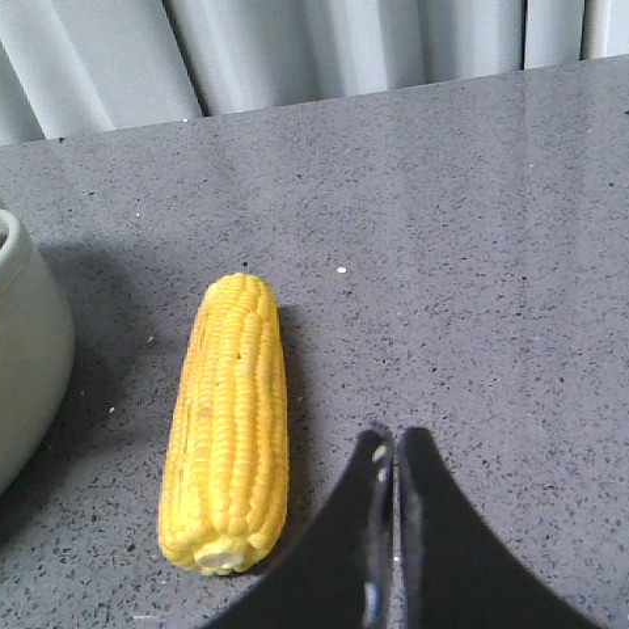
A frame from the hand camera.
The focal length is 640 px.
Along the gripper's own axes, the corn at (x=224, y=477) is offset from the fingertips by 6 cm to the left, 8 cm down and 11 cm forward.
